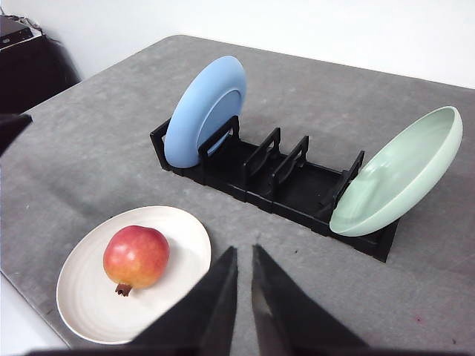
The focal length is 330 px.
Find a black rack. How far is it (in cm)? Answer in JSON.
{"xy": [286, 185], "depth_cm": 53.9}
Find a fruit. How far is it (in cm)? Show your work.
Position in the image: (137, 251)
Edge pixels: (122, 228), (150, 285)
Size in the image = sqrt((150 - 122)**2 + (285 - 228)**2) = 64 px
Actual size ~ 7.8 cm
Depth = focal length * actual size / size in the image = 330 * 7.8 / 64 = 40.2 cm
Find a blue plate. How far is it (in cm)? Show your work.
Position in the image: (213, 98)
Edge pixels: (165, 157), (241, 66)
Size in the image = sqrt((241 - 165)**2 + (157 - 66)**2) = 119 px
Actual size ~ 18.3 cm
Depth = focal length * actual size / size in the image = 330 * 18.3 / 119 = 50.7 cm
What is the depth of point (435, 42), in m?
0.685
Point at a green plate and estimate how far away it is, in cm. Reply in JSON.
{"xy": [411, 163], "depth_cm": 44.2}
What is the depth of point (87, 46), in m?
1.474
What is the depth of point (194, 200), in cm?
54.8
